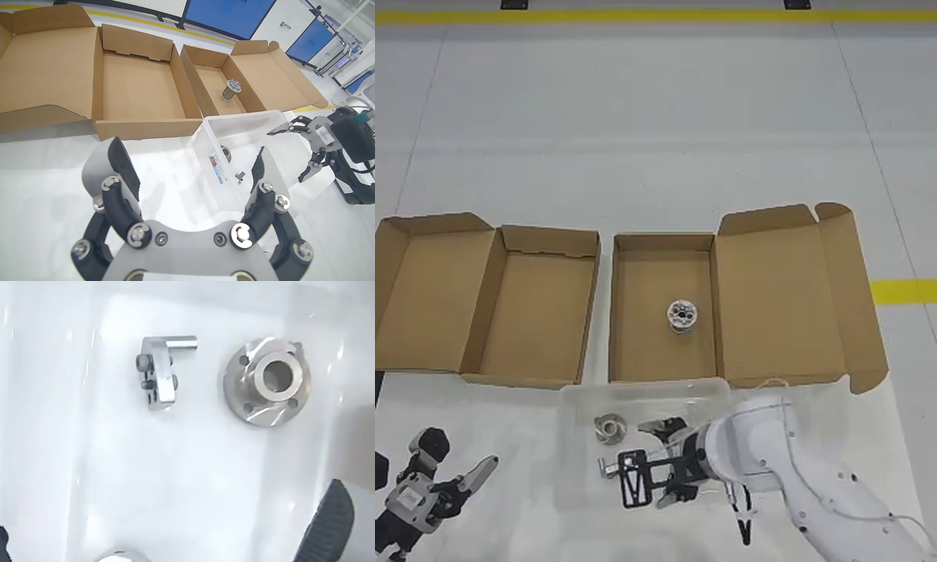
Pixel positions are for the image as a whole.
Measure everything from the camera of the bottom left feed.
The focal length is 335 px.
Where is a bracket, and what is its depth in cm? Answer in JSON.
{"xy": [160, 371], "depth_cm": 19.9}
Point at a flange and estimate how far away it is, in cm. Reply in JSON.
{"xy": [266, 381], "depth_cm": 20.4}
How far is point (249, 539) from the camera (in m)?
0.227
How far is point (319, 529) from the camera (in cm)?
9.2
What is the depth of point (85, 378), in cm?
21.4
